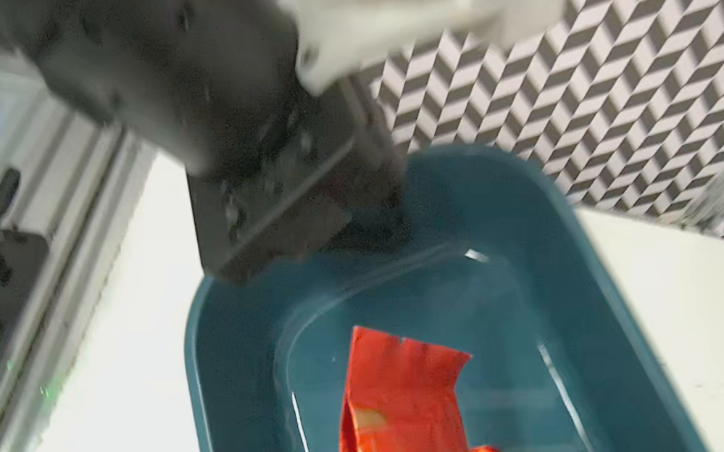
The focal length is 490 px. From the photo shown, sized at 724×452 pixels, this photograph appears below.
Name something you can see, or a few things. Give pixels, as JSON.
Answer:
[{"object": "box", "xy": [237, 432]}]

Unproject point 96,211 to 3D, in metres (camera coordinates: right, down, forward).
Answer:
(-0.240, -0.009, 0.445)

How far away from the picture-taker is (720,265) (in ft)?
1.943

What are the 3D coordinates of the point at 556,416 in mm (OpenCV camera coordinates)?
(95, 88, 227)

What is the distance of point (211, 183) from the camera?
170mm

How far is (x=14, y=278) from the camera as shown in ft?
1.237

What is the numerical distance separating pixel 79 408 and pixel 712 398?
564 millimetres

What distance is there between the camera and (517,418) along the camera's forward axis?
0.228m

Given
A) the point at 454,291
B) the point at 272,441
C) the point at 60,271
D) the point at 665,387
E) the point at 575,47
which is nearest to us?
the point at 665,387

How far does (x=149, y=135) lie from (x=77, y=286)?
29.5 cm

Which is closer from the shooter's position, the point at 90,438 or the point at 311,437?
the point at 311,437

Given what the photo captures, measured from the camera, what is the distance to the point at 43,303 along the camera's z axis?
37.3 cm

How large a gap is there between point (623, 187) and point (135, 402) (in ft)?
1.992

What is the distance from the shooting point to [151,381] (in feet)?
1.143

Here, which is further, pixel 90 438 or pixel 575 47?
pixel 575 47

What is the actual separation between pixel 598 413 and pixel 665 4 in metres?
0.419

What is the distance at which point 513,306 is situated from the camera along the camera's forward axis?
249mm

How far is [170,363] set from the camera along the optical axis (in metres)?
0.361
